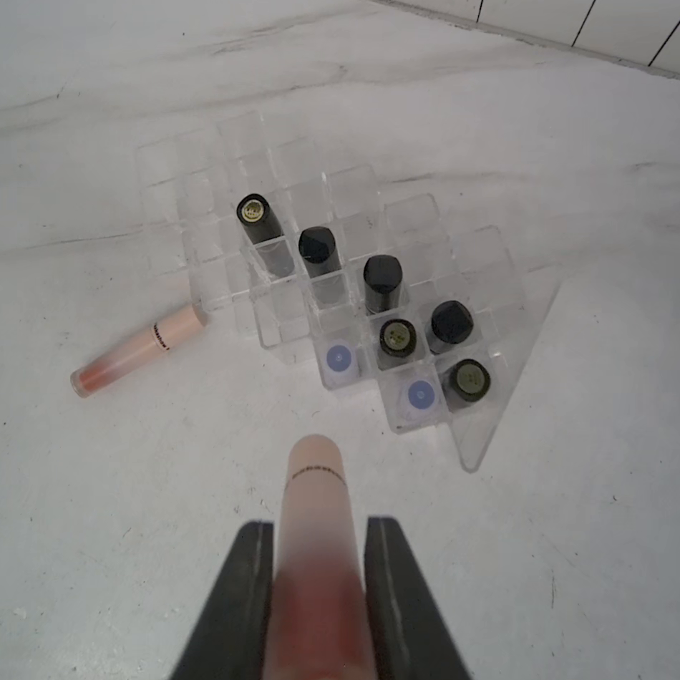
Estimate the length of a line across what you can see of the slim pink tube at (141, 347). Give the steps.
Physical span ≈ 9.6 cm
Opposite edges: (74, 388), (202, 311)
Apparent span = √((202 - 74)² + (388 - 311)²) = 149 px
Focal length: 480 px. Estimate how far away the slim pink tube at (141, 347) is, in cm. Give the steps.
Depth = focal length × physical span / apparent span = 480 × 9.6 / 149 = 30.9 cm
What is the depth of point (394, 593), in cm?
7.2
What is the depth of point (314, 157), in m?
0.363
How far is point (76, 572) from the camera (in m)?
0.297
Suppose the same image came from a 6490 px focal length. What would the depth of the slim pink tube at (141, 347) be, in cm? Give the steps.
Depth = focal length × physical span / apparent span = 6490 × 9.6 / 149 = 418.1 cm
